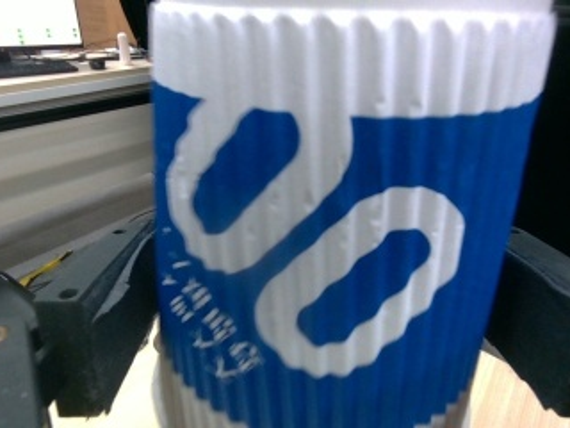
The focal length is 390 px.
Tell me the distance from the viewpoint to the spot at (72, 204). 174.3 centimeters
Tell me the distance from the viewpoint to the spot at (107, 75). 144.5 centimeters
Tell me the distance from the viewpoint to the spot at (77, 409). 6.8 centimeters
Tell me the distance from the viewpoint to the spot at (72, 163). 154.2 centimeters
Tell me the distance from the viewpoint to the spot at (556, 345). 7.1 centimeters
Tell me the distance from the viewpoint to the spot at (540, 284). 7.3 centimeters
